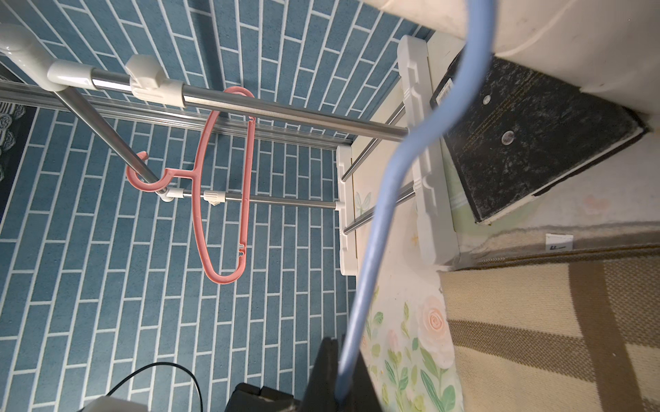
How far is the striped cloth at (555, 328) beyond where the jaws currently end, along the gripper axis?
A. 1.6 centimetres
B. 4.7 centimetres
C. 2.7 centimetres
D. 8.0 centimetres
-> D
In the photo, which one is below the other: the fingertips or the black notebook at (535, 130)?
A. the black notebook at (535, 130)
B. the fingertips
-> B
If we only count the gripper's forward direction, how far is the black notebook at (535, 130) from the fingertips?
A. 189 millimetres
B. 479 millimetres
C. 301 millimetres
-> A
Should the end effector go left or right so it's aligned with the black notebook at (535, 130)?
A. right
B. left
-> A
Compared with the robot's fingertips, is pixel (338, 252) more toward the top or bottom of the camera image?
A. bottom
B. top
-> B
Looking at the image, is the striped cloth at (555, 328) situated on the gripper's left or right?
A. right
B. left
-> A
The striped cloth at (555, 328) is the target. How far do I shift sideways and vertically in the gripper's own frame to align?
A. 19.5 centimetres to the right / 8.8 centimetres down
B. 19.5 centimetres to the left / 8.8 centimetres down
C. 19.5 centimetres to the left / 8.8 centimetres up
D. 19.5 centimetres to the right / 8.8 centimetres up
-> A
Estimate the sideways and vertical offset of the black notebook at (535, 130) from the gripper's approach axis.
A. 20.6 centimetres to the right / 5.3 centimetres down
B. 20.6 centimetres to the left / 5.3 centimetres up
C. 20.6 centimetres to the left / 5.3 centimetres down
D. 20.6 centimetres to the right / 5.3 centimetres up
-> D
